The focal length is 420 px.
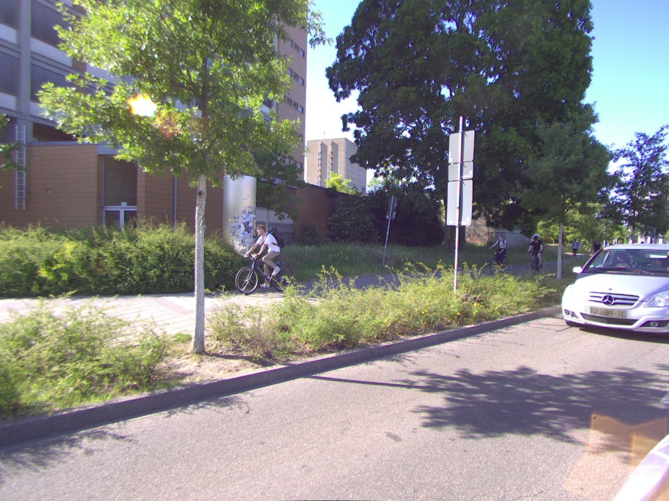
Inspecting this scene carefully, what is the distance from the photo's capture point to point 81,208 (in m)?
17.9

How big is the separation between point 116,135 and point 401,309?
4755 mm

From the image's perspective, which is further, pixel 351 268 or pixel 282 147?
pixel 351 268

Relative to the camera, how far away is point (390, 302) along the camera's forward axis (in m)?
7.49

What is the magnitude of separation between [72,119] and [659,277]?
913cm

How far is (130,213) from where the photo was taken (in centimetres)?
1940

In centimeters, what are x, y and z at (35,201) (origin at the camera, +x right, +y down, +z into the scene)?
(-1351, -214, 1861)

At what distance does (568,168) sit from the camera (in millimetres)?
12349

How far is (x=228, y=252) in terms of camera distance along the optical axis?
440 inches

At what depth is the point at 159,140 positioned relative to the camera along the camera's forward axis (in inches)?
176

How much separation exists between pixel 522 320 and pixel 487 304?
0.74m

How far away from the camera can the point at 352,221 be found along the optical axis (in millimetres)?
31388

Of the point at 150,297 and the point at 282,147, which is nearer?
the point at 282,147

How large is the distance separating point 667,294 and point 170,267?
987 centimetres

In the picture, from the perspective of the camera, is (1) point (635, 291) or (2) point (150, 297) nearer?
(1) point (635, 291)

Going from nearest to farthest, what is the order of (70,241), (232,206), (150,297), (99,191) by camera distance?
(150,297)
(70,241)
(232,206)
(99,191)

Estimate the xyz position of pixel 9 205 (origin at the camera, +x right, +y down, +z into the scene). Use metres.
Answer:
(-15.02, -2.03, 19.07)

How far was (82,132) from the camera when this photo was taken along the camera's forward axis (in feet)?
14.8

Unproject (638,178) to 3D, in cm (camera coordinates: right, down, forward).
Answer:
(1470, -335, 2016)

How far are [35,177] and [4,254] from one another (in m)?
11.7

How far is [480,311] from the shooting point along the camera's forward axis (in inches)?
320

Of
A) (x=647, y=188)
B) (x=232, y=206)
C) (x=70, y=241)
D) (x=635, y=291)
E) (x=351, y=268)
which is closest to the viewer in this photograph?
(x=635, y=291)

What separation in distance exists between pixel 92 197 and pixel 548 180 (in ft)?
57.5
